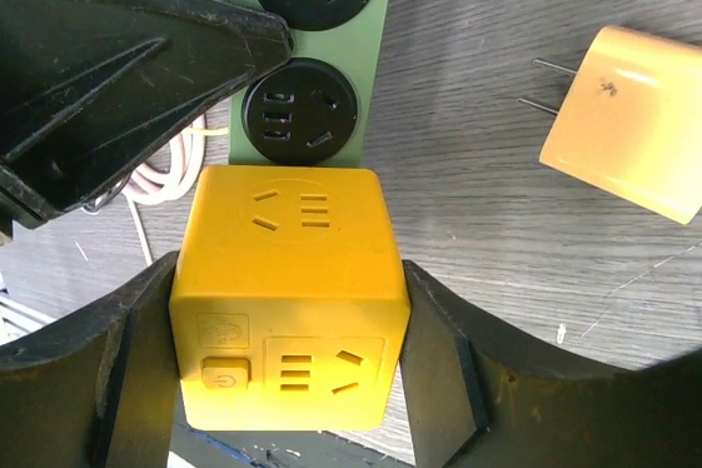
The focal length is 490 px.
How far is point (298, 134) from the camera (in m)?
0.163
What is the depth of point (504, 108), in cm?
17.5
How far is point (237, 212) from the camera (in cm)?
13.8
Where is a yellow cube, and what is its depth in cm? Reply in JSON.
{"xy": [289, 307], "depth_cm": 11.6}
